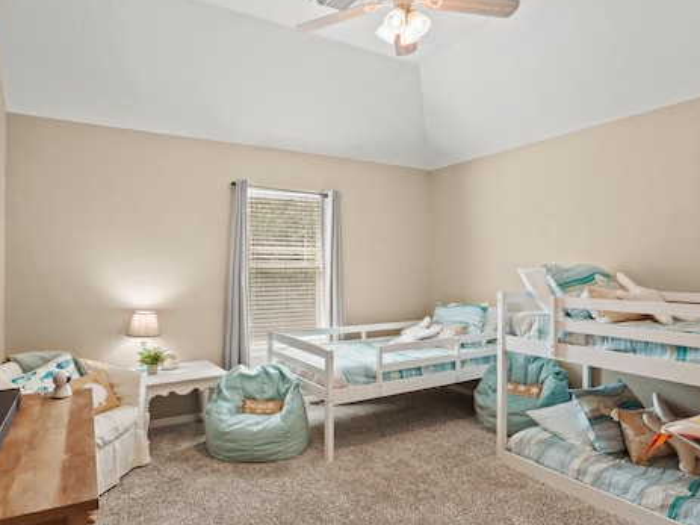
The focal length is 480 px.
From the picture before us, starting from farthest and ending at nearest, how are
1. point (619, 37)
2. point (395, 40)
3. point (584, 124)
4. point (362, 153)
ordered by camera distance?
point (362, 153)
point (584, 124)
point (619, 37)
point (395, 40)

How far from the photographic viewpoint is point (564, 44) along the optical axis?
335 cm

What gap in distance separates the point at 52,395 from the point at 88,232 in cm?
211

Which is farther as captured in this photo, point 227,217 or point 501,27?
point 227,217

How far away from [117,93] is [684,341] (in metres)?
3.92

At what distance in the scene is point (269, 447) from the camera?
3.07 m

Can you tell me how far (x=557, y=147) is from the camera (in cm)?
406

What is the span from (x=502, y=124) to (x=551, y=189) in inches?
27.9

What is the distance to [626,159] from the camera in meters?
3.58

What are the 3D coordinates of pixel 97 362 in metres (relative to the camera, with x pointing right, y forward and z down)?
(-1.84, 3.45, 0.73)

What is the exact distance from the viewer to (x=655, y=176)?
3414 mm

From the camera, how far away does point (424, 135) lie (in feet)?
16.1

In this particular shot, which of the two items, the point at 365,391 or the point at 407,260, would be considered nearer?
the point at 365,391

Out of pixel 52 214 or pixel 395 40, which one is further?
pixel 52 214

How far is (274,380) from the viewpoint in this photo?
3.47 meters

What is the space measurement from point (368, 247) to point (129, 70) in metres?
2.61

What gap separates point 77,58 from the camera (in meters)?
3.30

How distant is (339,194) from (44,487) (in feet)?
12.6

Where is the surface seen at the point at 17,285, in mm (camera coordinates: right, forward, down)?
(-2374, 3406, 167)

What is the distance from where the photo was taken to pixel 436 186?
528 cm

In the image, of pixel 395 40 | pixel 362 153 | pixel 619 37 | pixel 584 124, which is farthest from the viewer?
pixel 362 153

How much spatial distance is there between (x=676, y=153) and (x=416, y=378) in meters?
2.39

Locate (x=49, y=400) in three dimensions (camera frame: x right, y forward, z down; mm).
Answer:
(-1154, 1812, 530)
